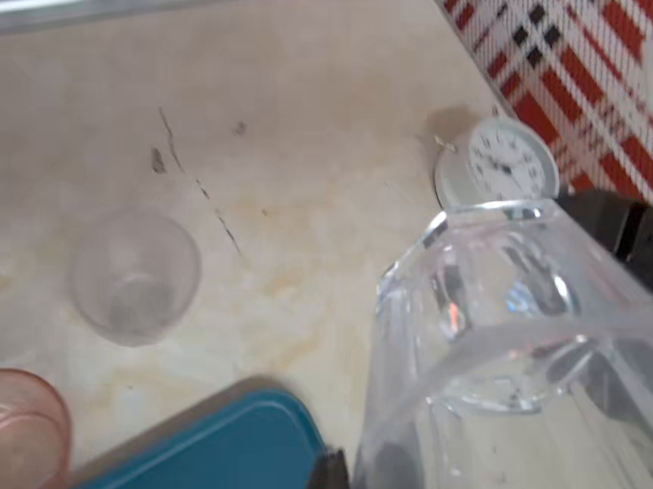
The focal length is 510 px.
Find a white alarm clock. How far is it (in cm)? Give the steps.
Location: (495, 164)
Edges: (435, 166), (552, 153)
Size in the image = √((552 − 435)² + (166 − 153)²) = 118 px
Actual size ≈ 11.7 cm
Depth = focal length × actual size / size in the image = 510 × 11.7 / 118 = 50.6 cm
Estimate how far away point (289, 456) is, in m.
0.36
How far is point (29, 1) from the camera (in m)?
0.46
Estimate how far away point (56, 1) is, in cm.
46.3
